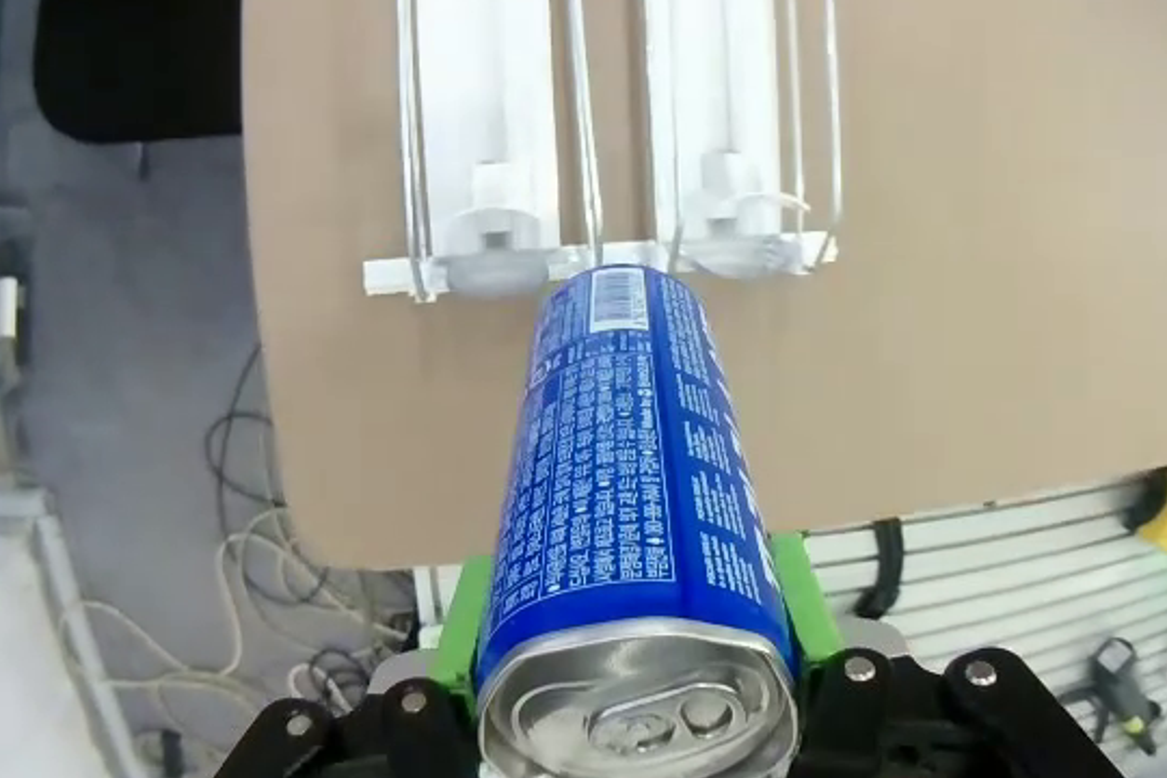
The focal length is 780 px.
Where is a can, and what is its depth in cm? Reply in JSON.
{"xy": [634, 666], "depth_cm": 10.4}
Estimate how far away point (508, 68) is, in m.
0.362
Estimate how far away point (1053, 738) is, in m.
0.085
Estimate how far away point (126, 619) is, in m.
1.305
